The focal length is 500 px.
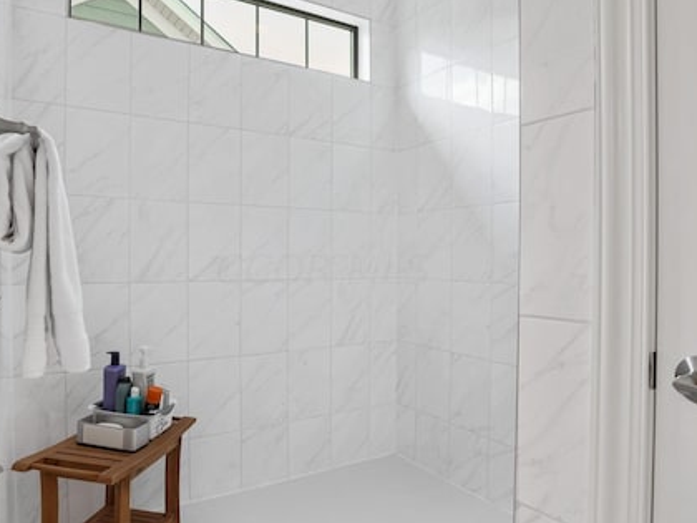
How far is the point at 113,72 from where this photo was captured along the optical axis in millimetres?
2136

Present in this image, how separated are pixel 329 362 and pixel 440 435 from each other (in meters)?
0.70

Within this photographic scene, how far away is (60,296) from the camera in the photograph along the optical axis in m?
1.22

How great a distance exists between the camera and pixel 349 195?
2.81m

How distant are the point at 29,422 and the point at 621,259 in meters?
2.09

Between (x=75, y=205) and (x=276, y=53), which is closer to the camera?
(x=75, y=205)

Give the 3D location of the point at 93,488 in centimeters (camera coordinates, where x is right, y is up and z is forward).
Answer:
(-108, -96, 206)

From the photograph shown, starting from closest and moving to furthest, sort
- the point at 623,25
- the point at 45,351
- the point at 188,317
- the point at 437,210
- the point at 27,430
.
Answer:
1. the point at 623,25
2. the point at 45,351
3. the point at 27,430
4. the point at 188,317
5. the point at 437,210

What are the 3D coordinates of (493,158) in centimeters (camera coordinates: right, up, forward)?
(68, 49, 243)

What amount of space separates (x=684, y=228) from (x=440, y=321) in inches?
74.0

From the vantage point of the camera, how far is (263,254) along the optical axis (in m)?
2.52

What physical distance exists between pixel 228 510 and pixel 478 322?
57.8 inches

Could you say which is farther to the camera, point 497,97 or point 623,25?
point 497,97

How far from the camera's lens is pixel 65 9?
6.67ft

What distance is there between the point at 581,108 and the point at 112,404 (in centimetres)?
175

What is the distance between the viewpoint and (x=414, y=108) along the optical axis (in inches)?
114

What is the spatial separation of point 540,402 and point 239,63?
210 cm

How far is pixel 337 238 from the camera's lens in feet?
9.09

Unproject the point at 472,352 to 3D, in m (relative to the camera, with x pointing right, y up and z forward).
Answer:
(0.61, -0.46, 2.53)

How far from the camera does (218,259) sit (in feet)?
7.86

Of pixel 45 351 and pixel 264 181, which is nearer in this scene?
pixel 45 351

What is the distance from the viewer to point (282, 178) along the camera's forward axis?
2577 millimetres

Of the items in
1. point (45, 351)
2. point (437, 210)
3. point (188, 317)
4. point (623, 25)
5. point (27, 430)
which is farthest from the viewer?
point (437, 210)
